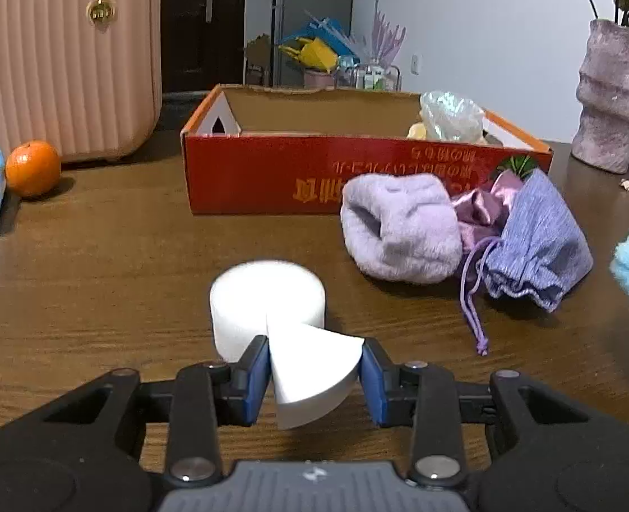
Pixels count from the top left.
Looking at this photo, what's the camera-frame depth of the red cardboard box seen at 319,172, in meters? 0.326
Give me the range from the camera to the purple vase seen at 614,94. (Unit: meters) 0.479
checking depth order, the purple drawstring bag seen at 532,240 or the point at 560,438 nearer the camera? point at 560,438
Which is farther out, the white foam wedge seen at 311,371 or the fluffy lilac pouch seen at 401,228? fluffy lilac pouch
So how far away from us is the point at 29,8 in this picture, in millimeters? 308
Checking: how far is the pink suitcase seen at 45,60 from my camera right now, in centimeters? 34.5
